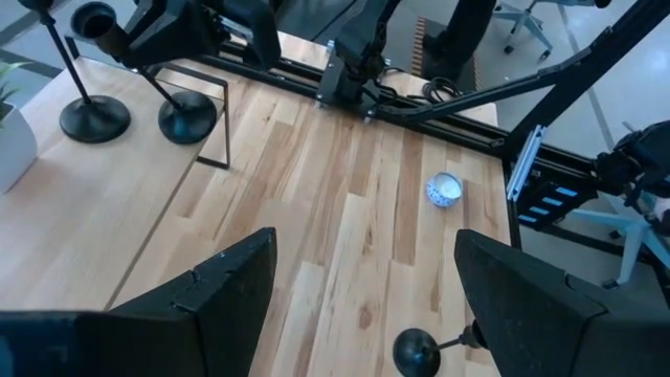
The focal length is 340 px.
Is the surface at (254,118) or is the surface at (163,185) the farther one from the camera? Format: JSON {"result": "surface at (254,118)"}
70 inches — is the surface at (565,208) closer than that to the camera? Format: JSON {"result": true}
what depth is the surface at (171,262) at
(in inches) Format: JSON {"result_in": 19}
Taking depth into account, what's the distance between the surface at (171,262) and the surface at (232,124) in inches? Format: JSON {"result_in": 11}
